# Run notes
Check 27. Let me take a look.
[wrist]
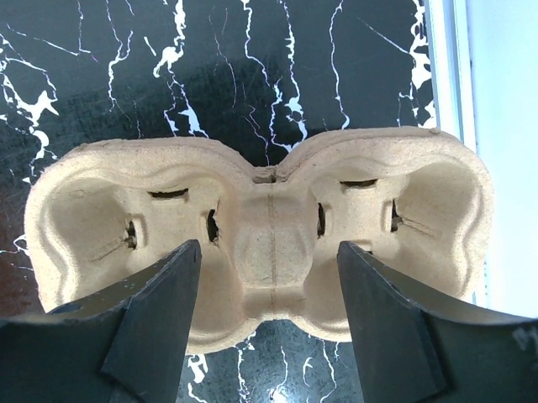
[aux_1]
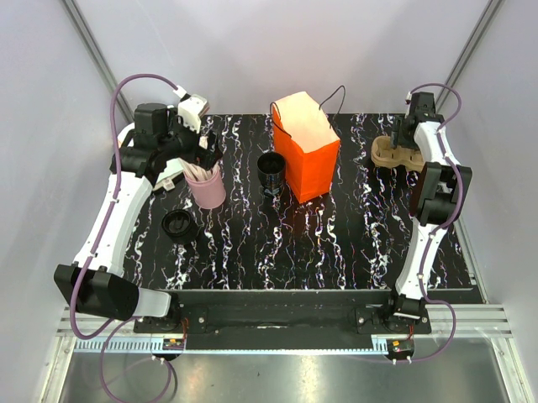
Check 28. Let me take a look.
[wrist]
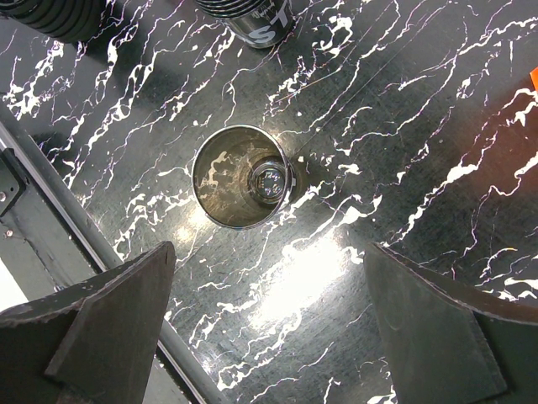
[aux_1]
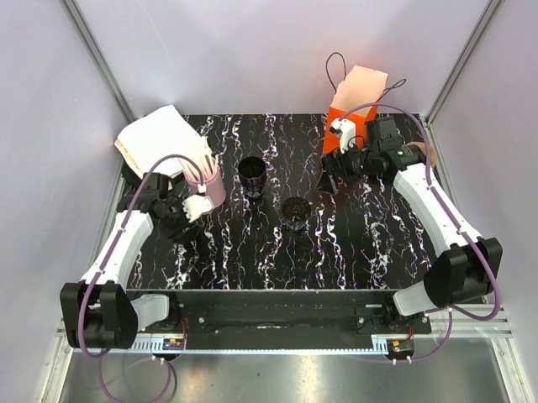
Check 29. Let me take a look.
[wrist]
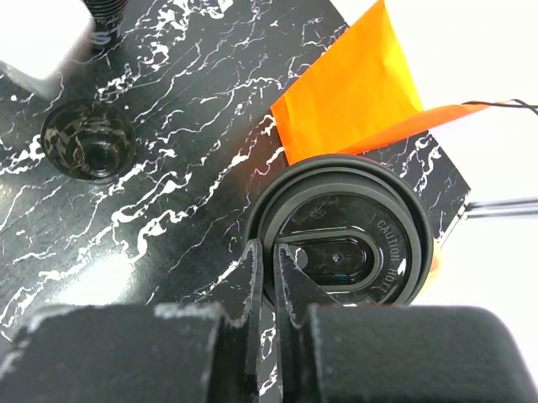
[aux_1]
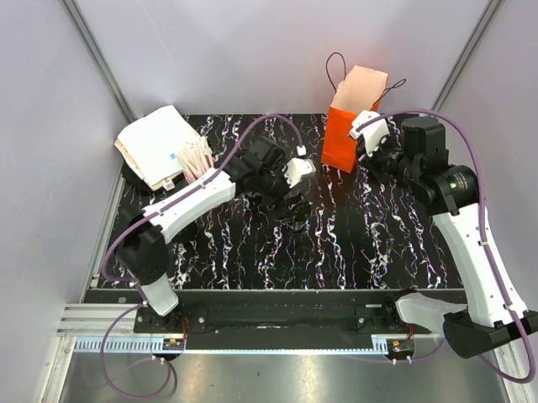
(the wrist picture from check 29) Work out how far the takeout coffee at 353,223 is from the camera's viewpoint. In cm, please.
14.4 cm
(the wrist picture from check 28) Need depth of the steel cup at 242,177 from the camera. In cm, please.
37.8 cm
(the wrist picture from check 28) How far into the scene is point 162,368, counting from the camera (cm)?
41.0 cm
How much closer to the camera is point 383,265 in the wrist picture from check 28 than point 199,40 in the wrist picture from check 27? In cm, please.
7.5 cm
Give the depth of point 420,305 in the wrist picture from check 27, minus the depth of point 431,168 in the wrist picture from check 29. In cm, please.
-58.0 cm
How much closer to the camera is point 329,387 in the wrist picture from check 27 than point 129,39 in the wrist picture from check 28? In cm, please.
15.4 cm
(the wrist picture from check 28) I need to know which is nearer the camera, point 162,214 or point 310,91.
point 310,91
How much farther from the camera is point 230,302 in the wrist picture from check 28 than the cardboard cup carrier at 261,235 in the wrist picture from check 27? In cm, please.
23.4 cm
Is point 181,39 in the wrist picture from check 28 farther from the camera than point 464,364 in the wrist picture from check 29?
yes
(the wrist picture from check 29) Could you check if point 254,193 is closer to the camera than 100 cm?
yes
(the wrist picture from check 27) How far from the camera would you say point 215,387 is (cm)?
25.3 cm
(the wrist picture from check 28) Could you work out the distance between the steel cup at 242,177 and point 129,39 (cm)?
23.8 cm
